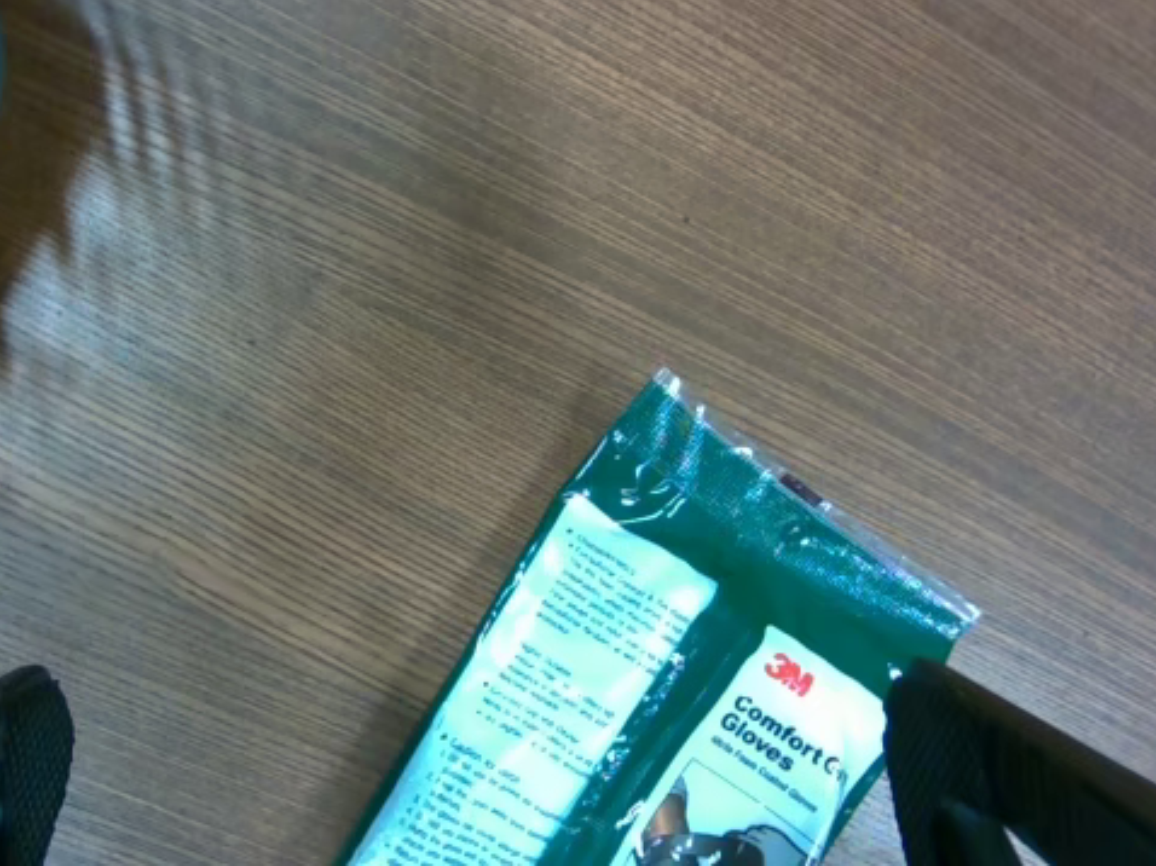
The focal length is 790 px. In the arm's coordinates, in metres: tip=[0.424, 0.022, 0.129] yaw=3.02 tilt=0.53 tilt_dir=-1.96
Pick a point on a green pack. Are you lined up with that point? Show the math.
Green pack: pixel (651, 734)
Spot straight below the gripper: (404, 572)
Gap right in the picture ≈ 0.073 m
Gap up in the picture ≈ -0.047 m
Picture right, in the arm's axes = (cos(yaw), sin(yaw)) = (cos(3.02), sin(3.02)) = (-0.993, 0.121)
Picture up, in the arm's axes = (-sin(yaw), cos(yaw)) = (-0.121, -0.993)
Move = gap right · picture right + gap up · picture up = 0.073 · (-0.993, 0.121) + (-0.047) · (-0.121, -0.993) = (-0.067, 0.056) m
New position = tip + move = (0.424, 0.022) + (-0.067, 0.056) = (0.357, 0.078) m
Distance to move = √((-0.067)² + 0.056²) = 0.087 m
Lined up (within 0.02 m)? 0.087 ≥ 0.02, so no
